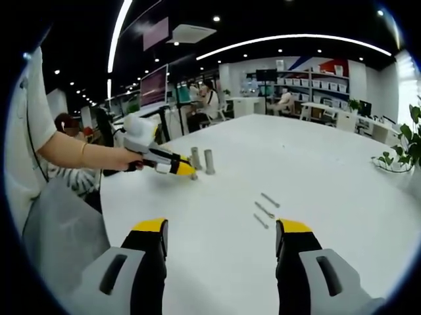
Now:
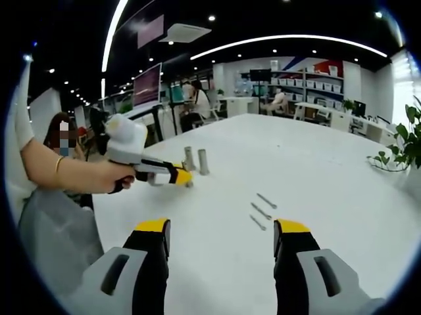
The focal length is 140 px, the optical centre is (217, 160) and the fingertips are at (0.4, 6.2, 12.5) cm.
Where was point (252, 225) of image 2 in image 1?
[255, 223]
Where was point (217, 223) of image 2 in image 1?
[221, 221]
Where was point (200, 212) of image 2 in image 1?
[205, 209]
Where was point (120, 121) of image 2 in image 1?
[132, 119]
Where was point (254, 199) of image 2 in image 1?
[258, 198]
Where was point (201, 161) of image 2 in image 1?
[207, 161]
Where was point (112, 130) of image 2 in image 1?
[126, 126]
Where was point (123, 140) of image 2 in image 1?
[134, 133]
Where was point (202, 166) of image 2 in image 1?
[208, 166]
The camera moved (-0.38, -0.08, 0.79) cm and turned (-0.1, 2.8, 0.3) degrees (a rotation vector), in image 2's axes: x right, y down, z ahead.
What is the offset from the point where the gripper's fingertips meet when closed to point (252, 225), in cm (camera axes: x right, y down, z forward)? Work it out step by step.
Same point in image 1: (255, 223)
Lens distortion: small
Without the rotation = (255, 223) rotated by (0.1, -2.8, -0.3) degrees = (248, 222)
Disparity in x = 248 − 252 = -4 px, too small to triangulate
Estimated depth ≈ 20.8 cm
Right of the camera ≈ 5.8 cm
Down from the camera ≈ 10.8 cm
From the fingertips = (right, down, depth) − fingertips = (5.8, 10.8, 20.8) − (0.4, 6.2, 12.5) = (5.4, 4.6, 8.3) cm
Between the fingers? no
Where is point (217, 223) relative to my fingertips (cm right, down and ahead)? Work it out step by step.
Same point in image 1: (221, 221)
Lens distortion: small
Without the rotation = (221, 221) rotated by (0.1, -2.8, -0.3) degrees = (214, 221)
Disparity in x = 214 − 217 = -3 px, too small to triangulate
Estimated depth ≈ 21.8 cm
Right of the camera ≈ 0.0 cm
Down from the camera ≈ 10.7 cm
From the fingertips = (right, down, depth) − fingertips = (0.0, 10.7, 21.8) − (0.4, 6.2, 12.5) = (-0.4, 4.5, 9.3) cm
Between the fingers? no
